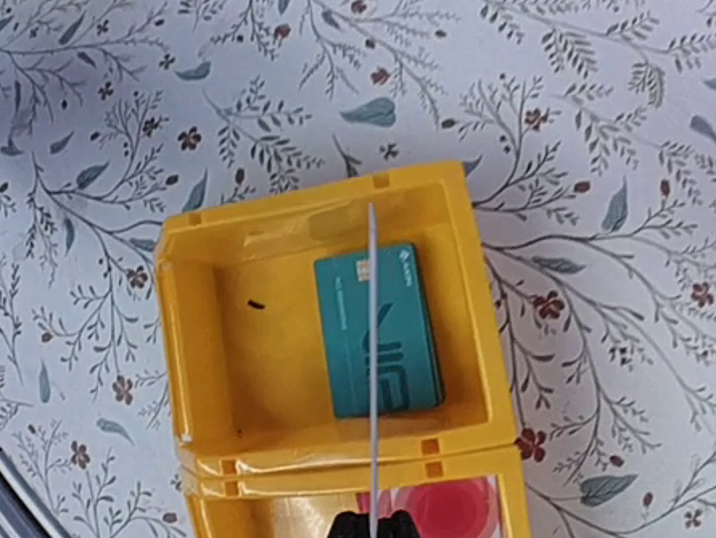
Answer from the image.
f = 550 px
[request] i need the depth for pixel [383, 12]
Answer in centimetres.
[reply] 32.5 cm or so.
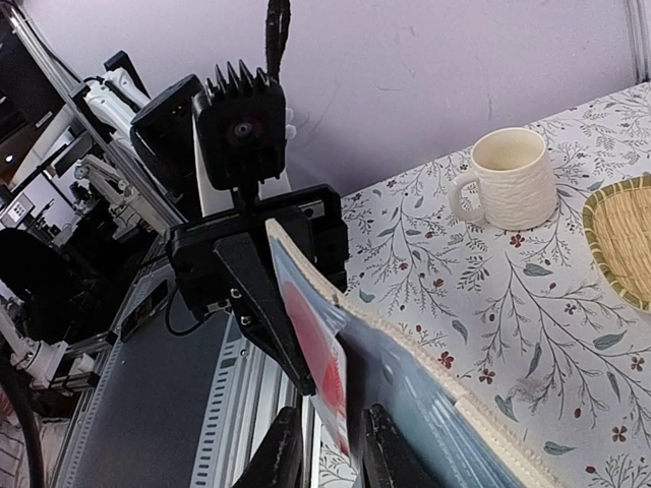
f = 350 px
[request] i need the depth for pixel [572, 295]
Answer in centimetres.
[reply] 27.5 cm or so.
